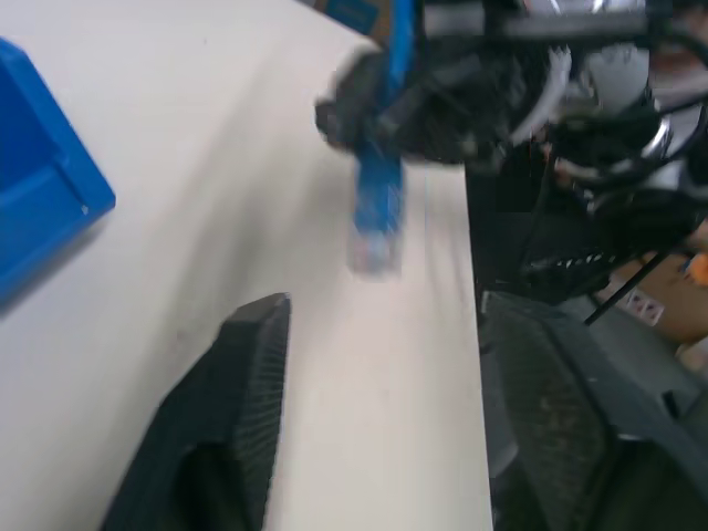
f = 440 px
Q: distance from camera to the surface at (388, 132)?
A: 0.127 meters.
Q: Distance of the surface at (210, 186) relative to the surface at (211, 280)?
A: 0.074 meters.
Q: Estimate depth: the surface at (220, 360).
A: 0.071 meters.
